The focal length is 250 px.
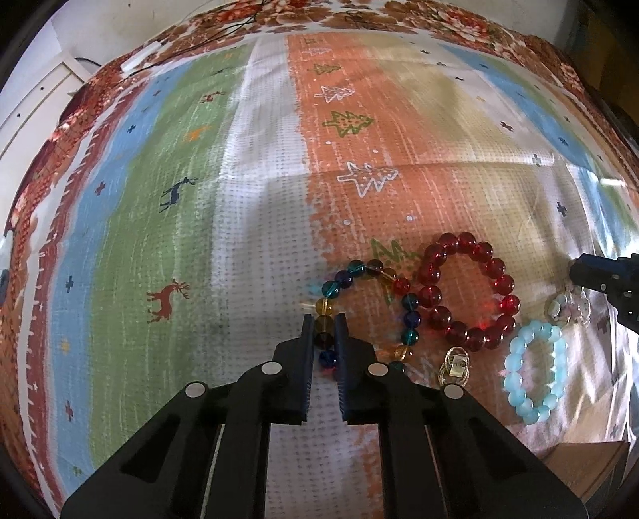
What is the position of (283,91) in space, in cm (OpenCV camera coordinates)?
(-4.4, -18.9, 21.8)

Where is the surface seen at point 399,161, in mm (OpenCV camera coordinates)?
(58, -78, 169)

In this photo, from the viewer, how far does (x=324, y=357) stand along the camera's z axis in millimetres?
115

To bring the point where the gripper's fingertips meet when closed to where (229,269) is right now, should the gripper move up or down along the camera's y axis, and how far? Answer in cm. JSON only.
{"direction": "up", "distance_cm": 3.1}

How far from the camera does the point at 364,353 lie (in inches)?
3.50

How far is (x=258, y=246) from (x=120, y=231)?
0.439ft

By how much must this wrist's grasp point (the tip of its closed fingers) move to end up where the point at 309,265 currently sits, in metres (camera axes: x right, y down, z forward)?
(-0.008, -0.034, 0.006)

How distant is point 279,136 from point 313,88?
0.095 metres

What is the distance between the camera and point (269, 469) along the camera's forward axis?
0.292 feet

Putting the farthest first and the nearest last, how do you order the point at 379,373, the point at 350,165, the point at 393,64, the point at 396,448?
the point at 393,64 → the point at 350,165 → the point at 379,373 → the point at 396,448

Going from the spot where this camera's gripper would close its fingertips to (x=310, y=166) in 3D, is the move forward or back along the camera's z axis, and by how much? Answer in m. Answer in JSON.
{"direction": "forward", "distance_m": 0.038}

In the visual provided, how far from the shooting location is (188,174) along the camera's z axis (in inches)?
6.69

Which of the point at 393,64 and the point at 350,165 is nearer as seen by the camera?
the point at 350,165

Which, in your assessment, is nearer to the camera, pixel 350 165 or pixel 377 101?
pixel 350 165

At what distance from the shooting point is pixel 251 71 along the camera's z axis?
248 mm

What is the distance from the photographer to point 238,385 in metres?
0.067

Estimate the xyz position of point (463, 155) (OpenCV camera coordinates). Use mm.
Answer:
(119, -93, 171)

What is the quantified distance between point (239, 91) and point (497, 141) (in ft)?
0.951

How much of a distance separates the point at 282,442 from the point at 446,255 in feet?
0.452

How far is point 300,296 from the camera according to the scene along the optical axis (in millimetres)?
130

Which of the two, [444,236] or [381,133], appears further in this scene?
[381,133]

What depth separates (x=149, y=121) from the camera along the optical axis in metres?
0.224

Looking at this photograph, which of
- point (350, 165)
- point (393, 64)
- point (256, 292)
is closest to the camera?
point (256, 292)

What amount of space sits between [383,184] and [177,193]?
0.156 meters

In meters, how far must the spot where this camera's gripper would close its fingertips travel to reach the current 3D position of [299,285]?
0.026

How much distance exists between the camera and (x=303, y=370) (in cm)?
8.0

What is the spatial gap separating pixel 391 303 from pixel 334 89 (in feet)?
0.747
